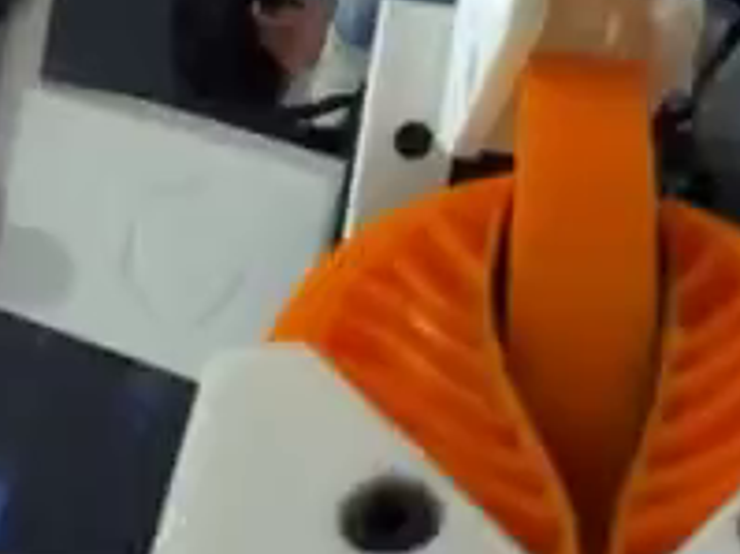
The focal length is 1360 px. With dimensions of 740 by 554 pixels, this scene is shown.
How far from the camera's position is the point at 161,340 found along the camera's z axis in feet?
1.123

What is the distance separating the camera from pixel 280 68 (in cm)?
158.8

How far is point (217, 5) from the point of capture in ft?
5.298

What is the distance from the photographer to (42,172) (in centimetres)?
35.0

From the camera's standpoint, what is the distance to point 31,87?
13.70 inches

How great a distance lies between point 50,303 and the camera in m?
0.357
